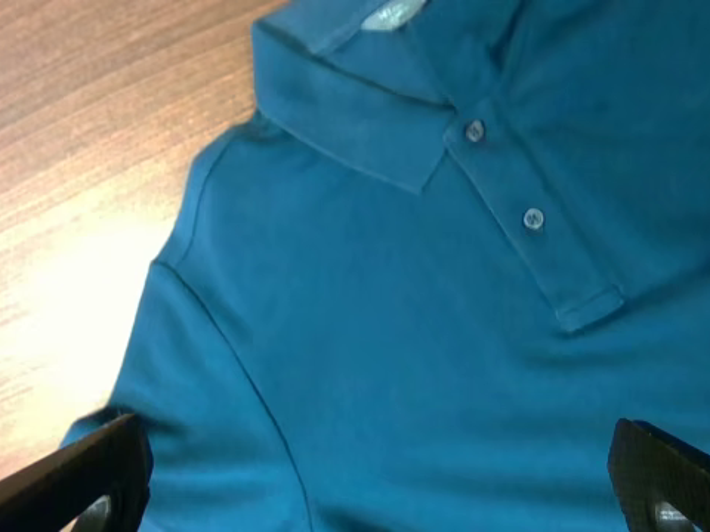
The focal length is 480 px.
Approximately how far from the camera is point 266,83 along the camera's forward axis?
0.307m

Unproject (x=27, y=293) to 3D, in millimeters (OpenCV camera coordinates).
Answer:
(-243, 20, 374)

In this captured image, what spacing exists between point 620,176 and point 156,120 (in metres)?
0.296

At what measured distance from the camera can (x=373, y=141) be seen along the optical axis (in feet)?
0.956

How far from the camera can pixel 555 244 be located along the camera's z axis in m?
0.268

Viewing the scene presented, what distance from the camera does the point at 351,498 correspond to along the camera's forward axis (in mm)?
315

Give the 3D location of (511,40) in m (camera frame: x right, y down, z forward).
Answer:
(0.089, -0.129, 0.266)

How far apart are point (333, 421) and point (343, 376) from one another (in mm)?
32

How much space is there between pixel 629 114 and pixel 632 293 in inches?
3.92

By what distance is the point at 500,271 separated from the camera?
0.911ft

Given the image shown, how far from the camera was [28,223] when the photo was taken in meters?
0.369

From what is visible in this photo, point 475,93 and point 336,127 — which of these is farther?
point 336,127

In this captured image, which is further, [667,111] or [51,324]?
[51,324]

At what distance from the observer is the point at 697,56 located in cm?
24.1

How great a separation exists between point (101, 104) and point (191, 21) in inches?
3.43

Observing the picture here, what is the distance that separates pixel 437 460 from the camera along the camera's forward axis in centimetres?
29.7

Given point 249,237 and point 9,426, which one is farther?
point 9,426

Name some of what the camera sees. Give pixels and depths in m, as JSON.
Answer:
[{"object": "placket", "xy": [514, 194], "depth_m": 0.272}]
